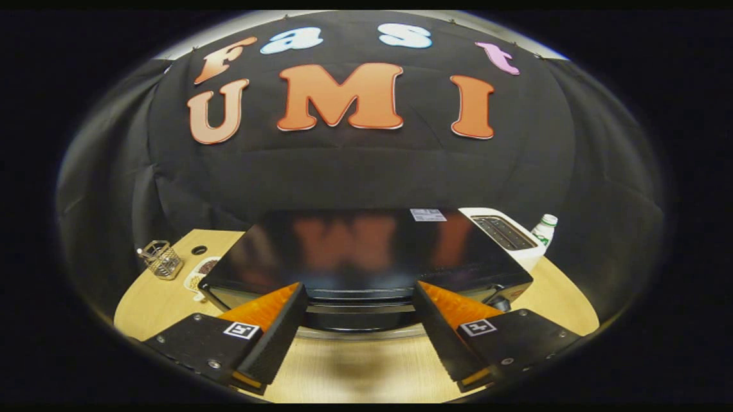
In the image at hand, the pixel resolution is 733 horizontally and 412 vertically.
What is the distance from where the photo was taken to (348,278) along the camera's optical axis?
7.42 inches

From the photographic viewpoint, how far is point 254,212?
778 millimetres

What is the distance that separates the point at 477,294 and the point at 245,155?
81.8 centimetres

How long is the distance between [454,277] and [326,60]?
2.512 feet

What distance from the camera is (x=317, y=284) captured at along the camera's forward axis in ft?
0.587

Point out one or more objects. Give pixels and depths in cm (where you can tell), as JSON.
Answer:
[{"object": "clear glass cup", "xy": [161, 258]}, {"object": "wooden table", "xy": [355, 368], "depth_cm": 21.0}, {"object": "white slot toaster", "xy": [508, 232], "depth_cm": 37.1}, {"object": "white bottle", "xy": [544, 230]}, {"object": "black toaster oven", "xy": [364, 249], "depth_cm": 23.9}]

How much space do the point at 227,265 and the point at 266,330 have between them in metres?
0.155

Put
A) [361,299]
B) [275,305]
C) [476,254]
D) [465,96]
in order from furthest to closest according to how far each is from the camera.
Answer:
[465,96], [476,254], [361,299], [275,305]

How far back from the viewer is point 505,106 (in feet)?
1.941

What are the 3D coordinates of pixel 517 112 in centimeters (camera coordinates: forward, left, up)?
(59.8, -61.3, 44.1)

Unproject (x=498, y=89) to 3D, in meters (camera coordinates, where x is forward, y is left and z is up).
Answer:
(0.562, -0.512, 0.525)

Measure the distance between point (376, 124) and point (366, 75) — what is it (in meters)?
0.203

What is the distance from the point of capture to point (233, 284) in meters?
0.164

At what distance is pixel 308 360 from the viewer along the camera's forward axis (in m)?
0.217

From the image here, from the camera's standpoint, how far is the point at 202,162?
2.217ft

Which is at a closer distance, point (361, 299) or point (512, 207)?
point (361, 299)

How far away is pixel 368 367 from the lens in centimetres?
21.2

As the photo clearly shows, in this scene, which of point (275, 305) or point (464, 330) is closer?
point (464, 330)
